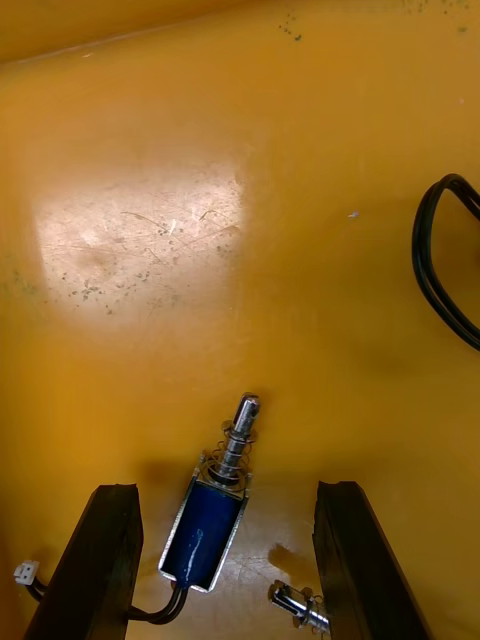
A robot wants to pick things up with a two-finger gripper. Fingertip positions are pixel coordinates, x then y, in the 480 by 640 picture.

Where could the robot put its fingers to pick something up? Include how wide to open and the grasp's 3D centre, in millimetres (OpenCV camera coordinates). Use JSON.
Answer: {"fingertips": [[145, 481], [274, 538]], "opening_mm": 39, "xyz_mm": [-6, 56, 109]}

